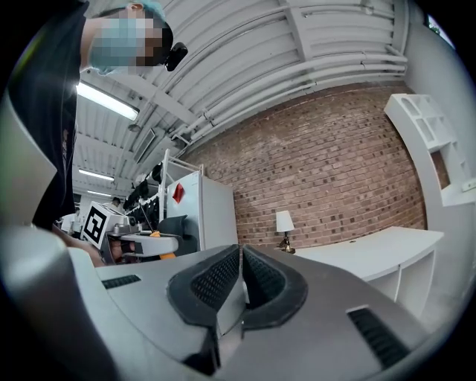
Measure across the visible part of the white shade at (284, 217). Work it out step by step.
Physical size ≈ 17.8 cm
Edge pixels: (284, 210), (285, 231)
Size in the image = √((285 - 284)² + (231 - 210)²) = 21 px
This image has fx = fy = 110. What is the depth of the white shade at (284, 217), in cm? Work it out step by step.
Distance from the camera = focal length · physical size / size in the image = 110 · 17.8 / 21 = 93.2 cm
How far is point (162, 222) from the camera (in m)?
0.834
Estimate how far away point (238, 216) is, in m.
1.353
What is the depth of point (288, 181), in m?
1.132
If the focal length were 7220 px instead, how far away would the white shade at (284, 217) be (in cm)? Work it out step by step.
Distance from the camera = focal length · physical size / size in the image = 7220 · 17.8 / 21 = 6119.8 cm
